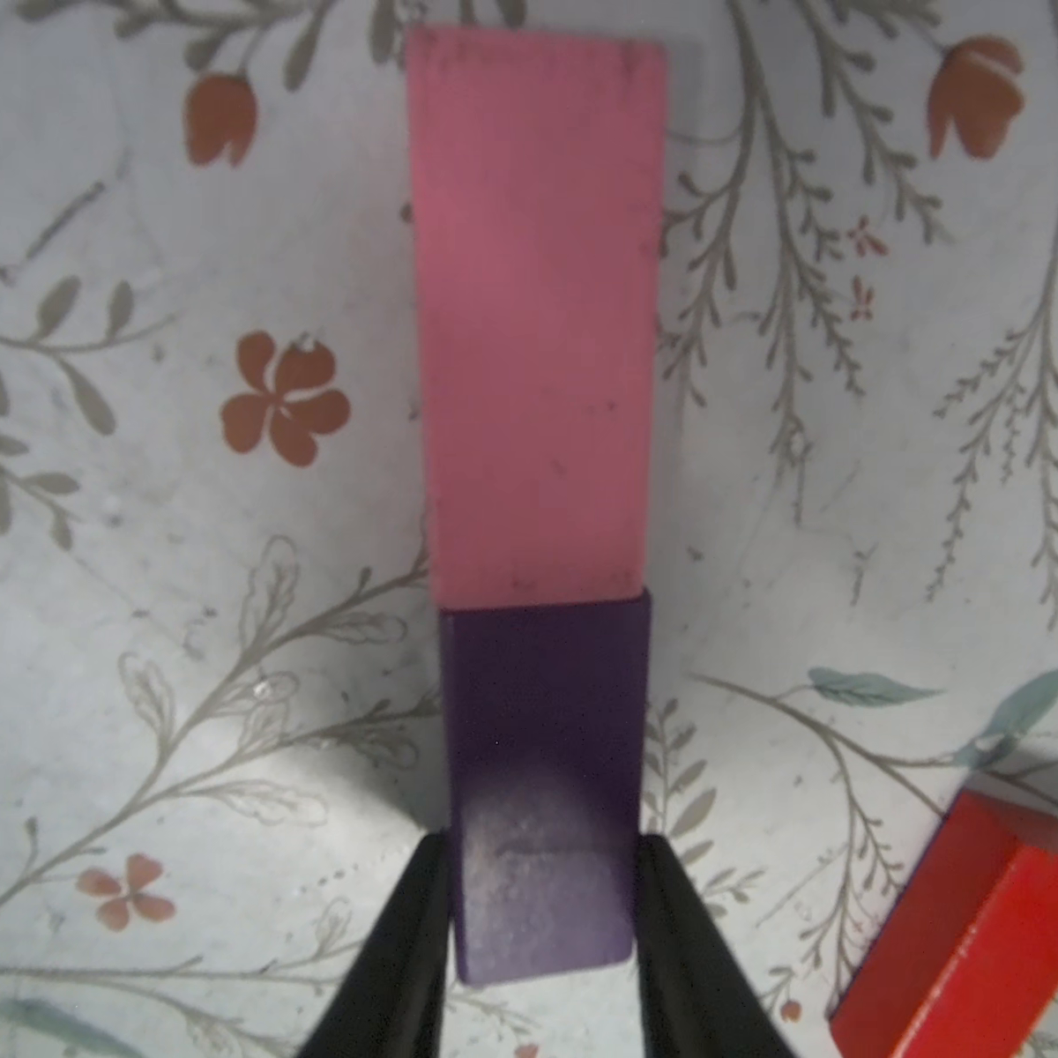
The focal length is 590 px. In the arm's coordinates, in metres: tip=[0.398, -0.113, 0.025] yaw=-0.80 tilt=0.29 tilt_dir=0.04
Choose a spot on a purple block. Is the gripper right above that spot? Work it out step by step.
Purple block: at (541, 666)
Going straight down, the gripper lands at: (538, 863)
Error right in the picture ≈ -0.001 m
Error up in the picture ≈ 0.037 m
Picture right, in the arm's axes = (cos(yaw), sin(yaw)) = (cos(-0.80), sin(-0.80)) = (0.697, -0.717)
Picture up, in the arm's axes = (-sin(yaw), cos(yaw)) = (0.717, 0.697)
Move = error right × picture right + error up × picture up = -0.001 × (0.697, -0.717) + 0.037 × (0.717, 0.697) = (0.026, 0.027) m
Goal = tip + move = (0.398, -0.113) + (0.026, 0.027) = (0.424, -0.086) m
Distance to move = √(0.026² + 0.027²) = 0.037 m
Lined up (within 0.02 m)? 0.037 ≥ 0.02, so no
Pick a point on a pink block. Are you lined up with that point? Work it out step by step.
Pink block: at (517, 424)
Going straight down, the gripper lands at: (538, 863)
Error right in the picture ≈ -0.003 m
Error up in the picture ≈ 0.067 m
Picture right, in the arm's axes = (cos(yaw), sin(yaw)) = (cos(-0.80), sin(-0.80)) = (0.697, -0.717)
Picture up, in the arm's axes = (-sin(yaw), cos(yaw)) = (0.717, 0.697)
Move = error right × picture right + error up × picture up = -0.003 × (0.697, -0.717) + 0.067 × (0.717, 0.697) = (0.046, 0.049) m
Goal = tip + move = (0.398, -0.113) + (0.046, 0.049) = (0.444, -0.064) m
Distance to move = √(0.046² + 0.049²) = 0.067 m
Lined up (within 0.02 m)? 0.067 ≥ 0.02, so no
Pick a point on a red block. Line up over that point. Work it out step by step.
Red block: at (1011, 890)
Going straight down, the gripper lands at: (538, 863)
Error right in the picture ≈ 0.087 m
Error up in the picture ≈ -0.015 m
Picture right, in the arm's axes = (cos(yaw), sin(yaw)) = (cos(-0.80), sin(-0.80)) = (0.697, -0.717)
Picture up, in the arm's axes = (-sin(yaw), cos(yaw)) = (0.717, 0.697)
Move = error right × picture right + error up × picture up = 0.087 × (0.697, -0.717) + (-0.015) × (0.717, 0.697) = (0.050, -0.073) m
Goal = tip + move = (0.398, -0.113) + (0.050, -0.073) = (0.448, -0.186) m
Distance to move = √(0.050² + (-0.073)²) = 0.088 m
Lined up to begin with (within 0.02 m)? 0.088 ≥ 0.02, so no
